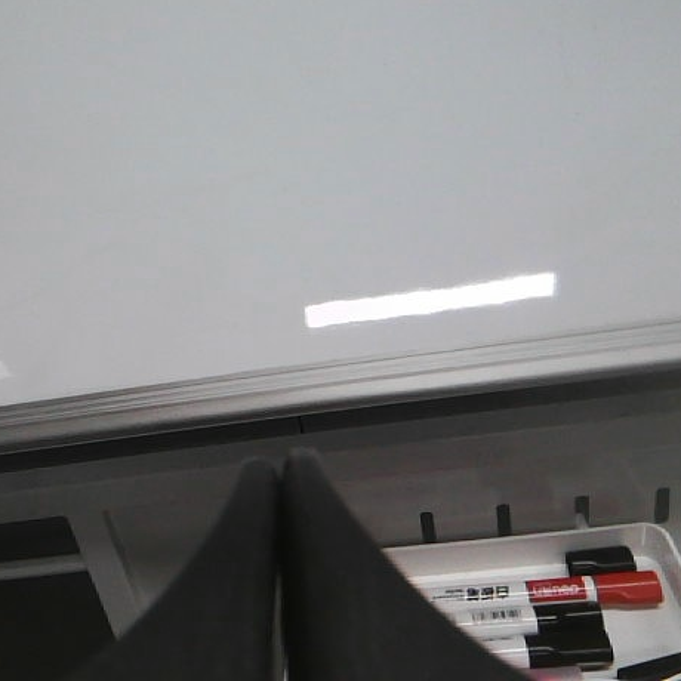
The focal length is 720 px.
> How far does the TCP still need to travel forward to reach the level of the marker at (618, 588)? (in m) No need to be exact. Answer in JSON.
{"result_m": 0.19}
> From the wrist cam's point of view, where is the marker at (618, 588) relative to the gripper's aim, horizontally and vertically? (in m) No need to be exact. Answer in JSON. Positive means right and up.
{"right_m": 0.17, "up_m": -0.19}
